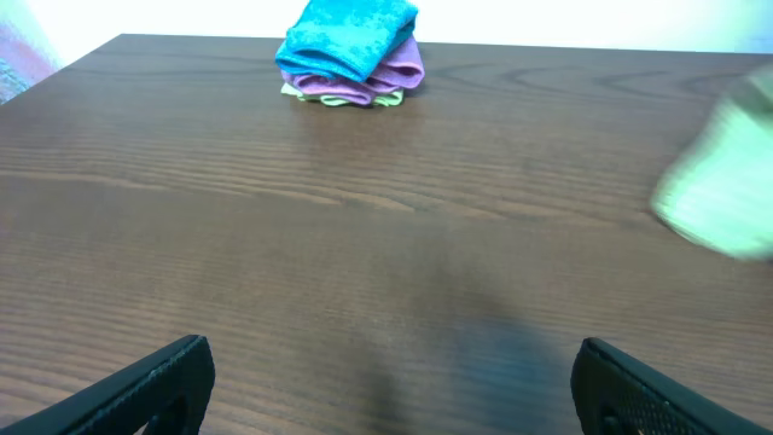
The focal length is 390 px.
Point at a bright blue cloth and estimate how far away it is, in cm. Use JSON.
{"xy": [347, 32], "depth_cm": 39.0}
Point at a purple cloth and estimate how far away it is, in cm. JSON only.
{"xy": [399, 73], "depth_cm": 42.6}
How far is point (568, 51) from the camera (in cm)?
52.9
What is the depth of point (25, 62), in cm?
67.9
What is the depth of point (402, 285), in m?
0.27
